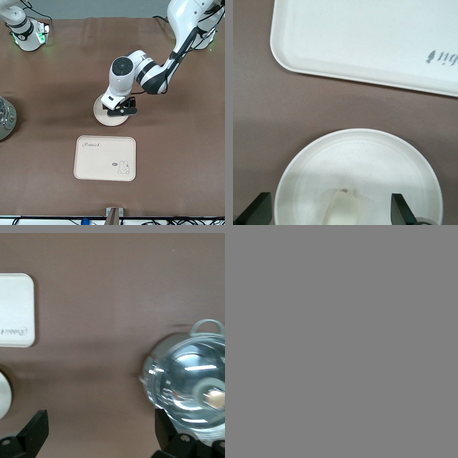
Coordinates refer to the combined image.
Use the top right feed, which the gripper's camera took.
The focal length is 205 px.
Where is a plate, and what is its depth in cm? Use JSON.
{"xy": [385, 157], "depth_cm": 25.8}
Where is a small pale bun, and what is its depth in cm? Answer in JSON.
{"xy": [340, 218], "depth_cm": 24.0}
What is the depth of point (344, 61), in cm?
24.8
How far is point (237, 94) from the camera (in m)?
0.251
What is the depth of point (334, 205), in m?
0.248
